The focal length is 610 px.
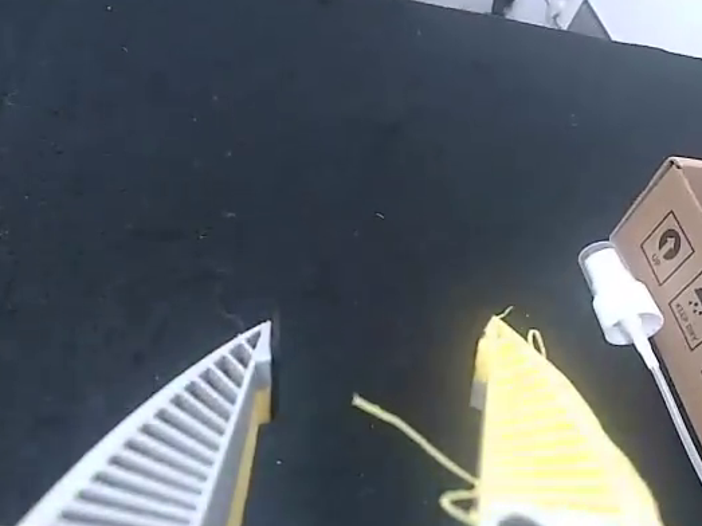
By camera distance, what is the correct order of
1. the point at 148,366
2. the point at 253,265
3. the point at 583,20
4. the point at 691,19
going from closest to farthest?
the point at 148,366 → the point at 253,265 → the point at 691,19 → the point at 583,20

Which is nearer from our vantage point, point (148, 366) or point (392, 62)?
point (148, 366)

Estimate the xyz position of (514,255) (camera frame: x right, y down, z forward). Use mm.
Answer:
(73, -3, 271)

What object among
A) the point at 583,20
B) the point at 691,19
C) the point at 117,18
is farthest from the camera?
the point at 583,20

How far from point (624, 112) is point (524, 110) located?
69 millimetres

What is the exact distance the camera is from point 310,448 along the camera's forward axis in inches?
7.80

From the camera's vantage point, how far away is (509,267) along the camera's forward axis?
10.46 inches

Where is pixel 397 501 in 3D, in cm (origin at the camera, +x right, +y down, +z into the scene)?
(1.5, 7.5, 19.3)

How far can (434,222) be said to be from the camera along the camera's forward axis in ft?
0.90

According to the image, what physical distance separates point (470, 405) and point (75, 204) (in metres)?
0.17

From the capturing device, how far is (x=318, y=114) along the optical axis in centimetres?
30.8

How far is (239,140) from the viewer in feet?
0.93

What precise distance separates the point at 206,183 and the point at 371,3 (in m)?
0.20

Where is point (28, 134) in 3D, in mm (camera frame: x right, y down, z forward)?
(-138, -55, 260)

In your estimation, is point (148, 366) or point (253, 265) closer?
point (148, 366)

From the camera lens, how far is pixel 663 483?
0.21 meters

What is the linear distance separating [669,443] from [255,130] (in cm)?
21.7

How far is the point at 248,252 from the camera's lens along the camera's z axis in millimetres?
243

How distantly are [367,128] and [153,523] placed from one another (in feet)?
0.82

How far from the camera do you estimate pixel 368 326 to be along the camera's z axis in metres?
0.23

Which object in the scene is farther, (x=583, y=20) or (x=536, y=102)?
(x=583, y=20)

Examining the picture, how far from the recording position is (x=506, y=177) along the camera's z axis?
30.4 cm
